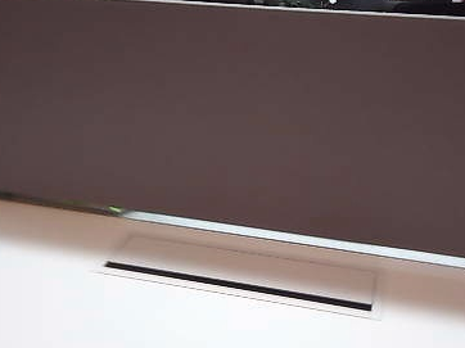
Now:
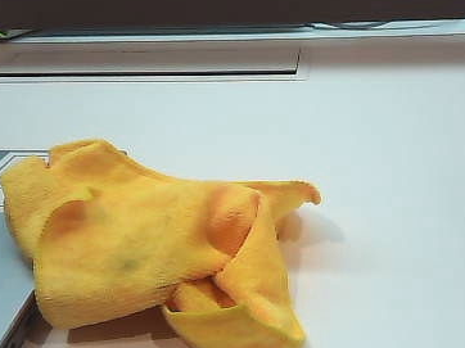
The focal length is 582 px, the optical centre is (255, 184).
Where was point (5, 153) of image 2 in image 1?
out of view
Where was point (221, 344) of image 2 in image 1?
out of view
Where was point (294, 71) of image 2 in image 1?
[370, 306]
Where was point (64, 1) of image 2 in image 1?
[175, 196]
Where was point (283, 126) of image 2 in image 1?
out of view
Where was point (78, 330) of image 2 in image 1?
out of view
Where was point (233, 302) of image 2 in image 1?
out of view
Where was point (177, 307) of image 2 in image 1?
out of view
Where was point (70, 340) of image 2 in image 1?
out of view
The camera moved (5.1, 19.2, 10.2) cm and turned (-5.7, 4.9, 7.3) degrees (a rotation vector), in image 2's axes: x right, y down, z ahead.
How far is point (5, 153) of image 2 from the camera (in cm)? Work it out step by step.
In image 1: out of view, so can't triangulate
Depth by eye ≈ 47.2 cm
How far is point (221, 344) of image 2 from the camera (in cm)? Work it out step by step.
In image 1: out of view, so can't triangulate
Depth by eye ≈ 28.3 cm
